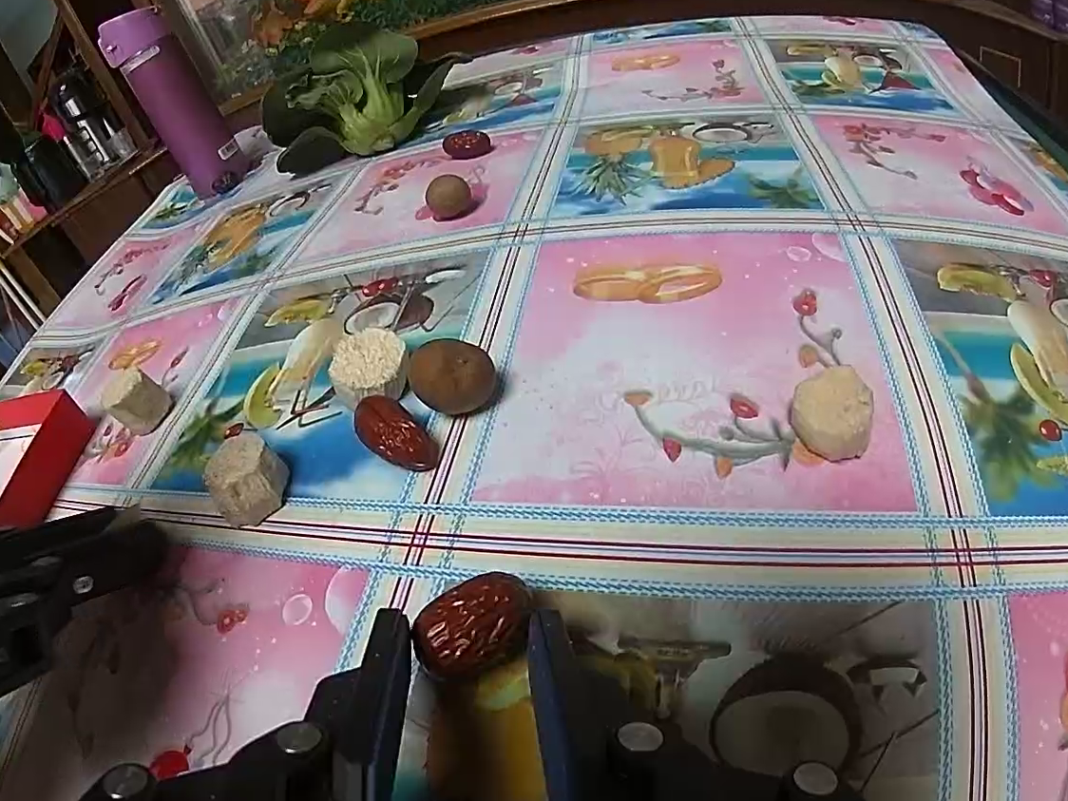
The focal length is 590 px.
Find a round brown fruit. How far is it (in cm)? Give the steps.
Location: (451, 374)
Edges: (409, 377), (496, 377)
Size in the image = 496 - 409 = 87 px
Actual size ~ 2.6 cm
Depth = focal length * actual size / size in the image = 590 * 2.6 / 87 = 17.6 cm
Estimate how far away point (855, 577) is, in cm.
11.1
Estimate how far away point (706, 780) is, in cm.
6.6
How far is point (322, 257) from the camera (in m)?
0.286
